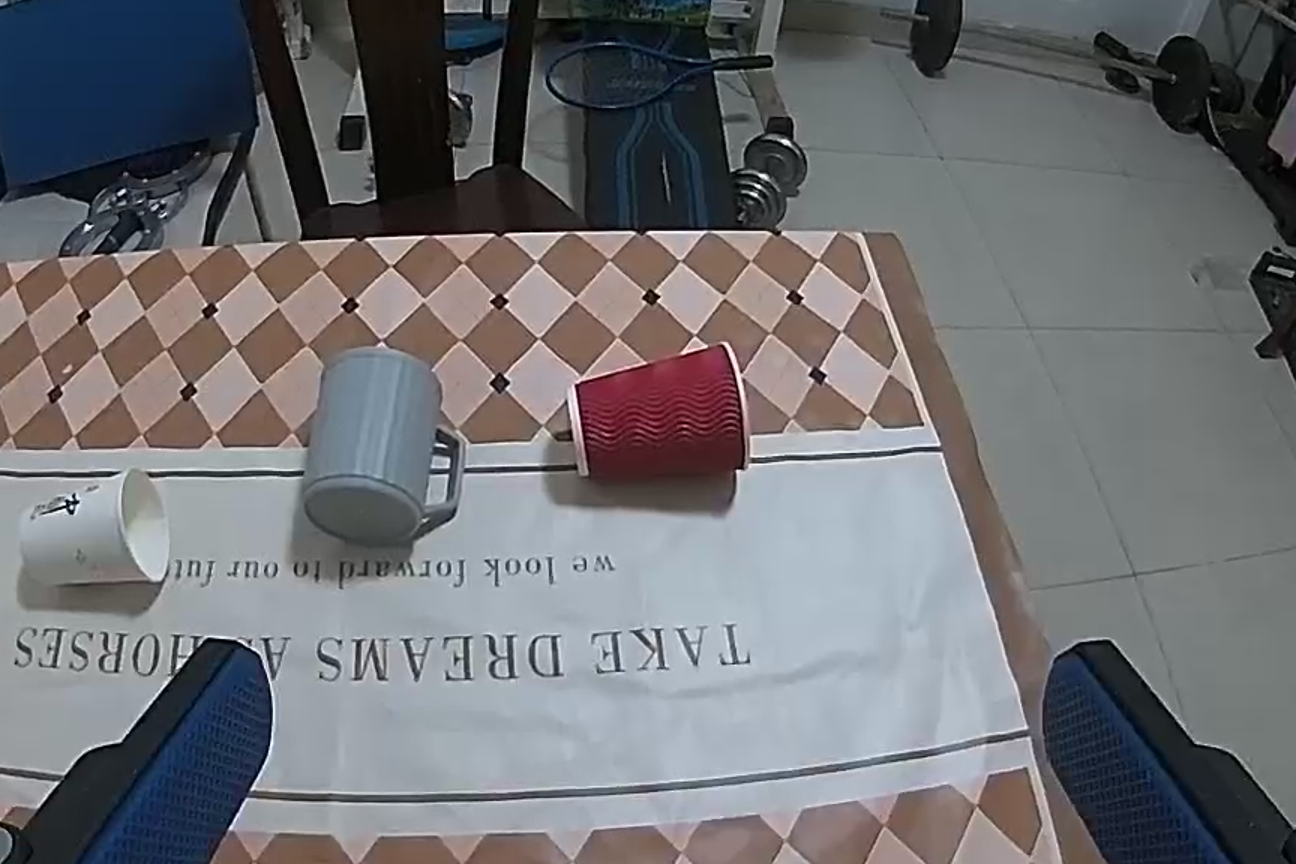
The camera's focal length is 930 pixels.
Query: Would the red cup seen at (677,416) have to move rightward in the image to sit directly above or below the grey cup seen at (377,437)?
Result: no
Query: Told to pick the object farther left in the photo, which should the robot choose: the white paper cup seen at (102,531) or the red cup seen at (677,416)?
Result: the white paper cup
Query: Would sliding the grey cup seen at (377,437) leftward in the image start closing the horizontal gap to the white paper cup seen at (102,531)?
Result: yes
